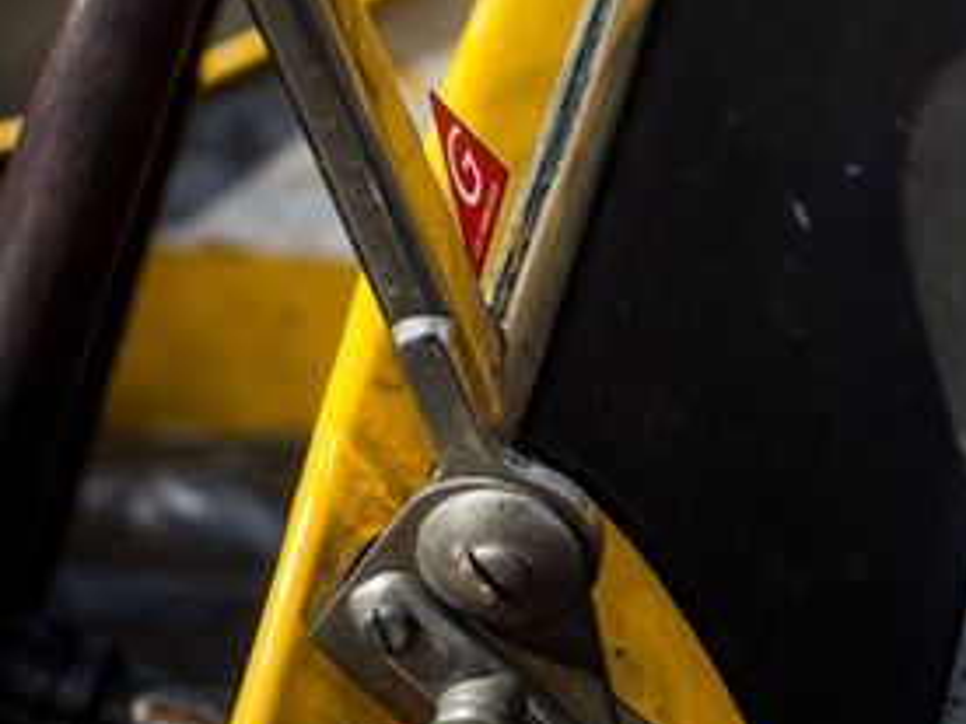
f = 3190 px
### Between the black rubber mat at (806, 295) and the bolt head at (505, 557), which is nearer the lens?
The bolt head.

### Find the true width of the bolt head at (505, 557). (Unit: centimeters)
~3.0 centimeters.

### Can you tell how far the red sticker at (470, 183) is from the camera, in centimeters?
~57.1 centimeters.

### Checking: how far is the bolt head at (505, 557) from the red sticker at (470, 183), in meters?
~0.074 meters.

